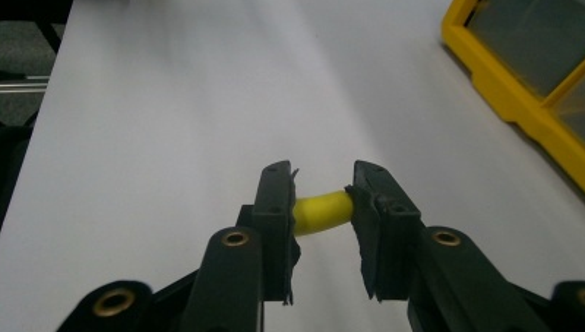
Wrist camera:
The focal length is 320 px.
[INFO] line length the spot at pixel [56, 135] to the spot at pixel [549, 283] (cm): 30.6
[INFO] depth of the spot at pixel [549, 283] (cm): 17.9
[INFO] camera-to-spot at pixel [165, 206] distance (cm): 17.6
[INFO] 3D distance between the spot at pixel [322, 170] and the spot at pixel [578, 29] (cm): 20.1
